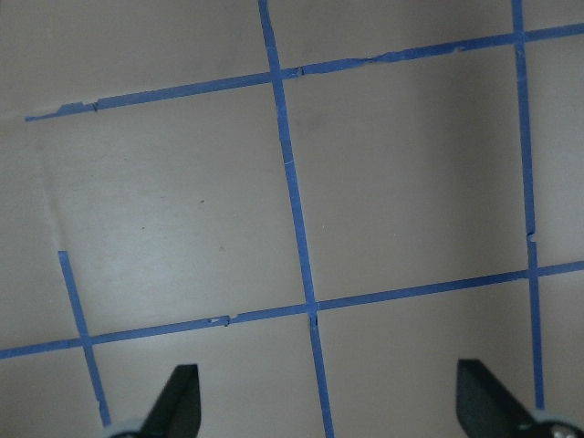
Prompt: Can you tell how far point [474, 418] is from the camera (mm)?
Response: roughly 131 mm

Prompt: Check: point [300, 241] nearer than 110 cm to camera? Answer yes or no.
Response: yes

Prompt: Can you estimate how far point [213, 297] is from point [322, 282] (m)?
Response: roughly 0.118 m

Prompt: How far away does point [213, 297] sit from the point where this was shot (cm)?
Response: roughly 45.4 cm

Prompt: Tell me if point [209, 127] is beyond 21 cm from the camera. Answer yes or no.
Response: yes

